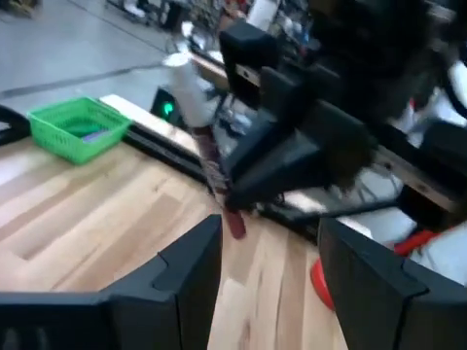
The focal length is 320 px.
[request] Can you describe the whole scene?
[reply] A light wooden tabletop is seen at a tilt, with a green basket on the left and something red at the right. Another black robot gripper holds a slim white and dark red object over the table, while dark gripper fingers fill the bottom edge. The cluttered background is blurred.
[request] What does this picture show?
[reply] A blurry view from a robot's wrist camera shows a black robot gripper holding a white and dark red marker-like object above a wooden tabletop.
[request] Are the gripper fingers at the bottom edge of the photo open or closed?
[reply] They are open, with a gap between them.
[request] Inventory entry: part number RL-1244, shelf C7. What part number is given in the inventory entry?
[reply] RL-1244
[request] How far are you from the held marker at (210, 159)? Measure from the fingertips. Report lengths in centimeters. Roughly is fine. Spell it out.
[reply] Five centimetres
